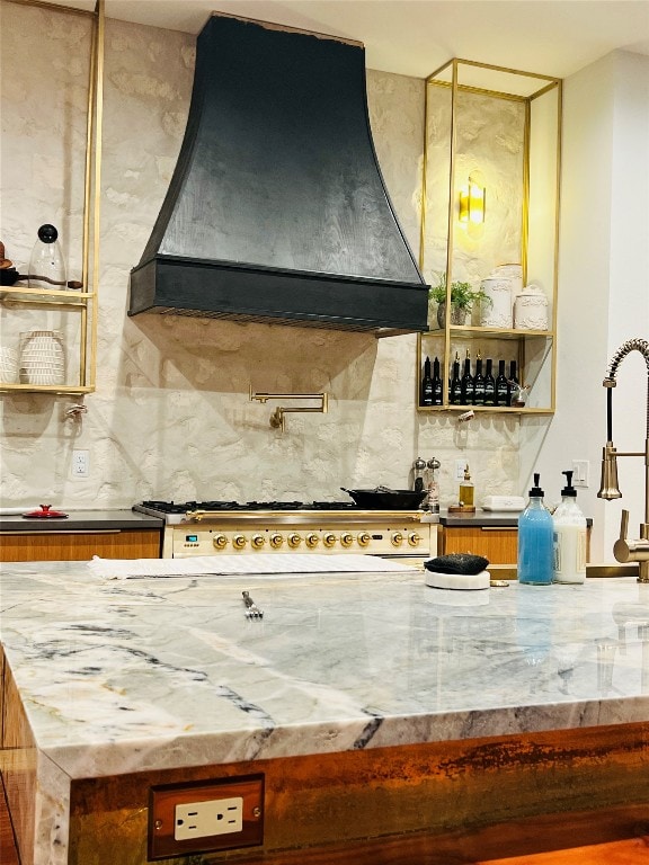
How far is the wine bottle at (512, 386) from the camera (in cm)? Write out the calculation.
Opposite edges: (513, 360), (513, 406)
Real span: about 25.4 cm
Span in the image = 406 - 360 = 46 px
Focal length: about 960 px
Depth = focal length * real span / span in the image = 960 * 25.4 / 46 = 530.1 cm
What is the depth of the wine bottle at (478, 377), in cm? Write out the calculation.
Opposite edges: (478, 355), (478, 406)
Real span: about 27.3 cm
Span in the image = 406 - 355 = 51 px
Depth = focal length * real span / span in the image = 960 * 27.3 / 51 = 513.9 cm
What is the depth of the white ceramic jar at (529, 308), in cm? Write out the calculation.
Opposite edges: (531, 285), (530, 331)
Real span: about 24.6 cm
Span in the image = sqrt((531 - 530)^2 + (331 - 285)^2) = 46 px
Depth = focal length * real span / span in the image = 960 * 24.6 / 46 = 513.4 cm
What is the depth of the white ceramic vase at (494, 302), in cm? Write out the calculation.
Opposite edges: (497, 276), (496, 328)
Real span: about 28.0 cm
Span in the image = sqrt((497 - 496)^2 + (328 - 276)^2) = 52 px
Depth = focal length * real span / span in the image = 960 * 28.0 / 52 = 516.9 cm
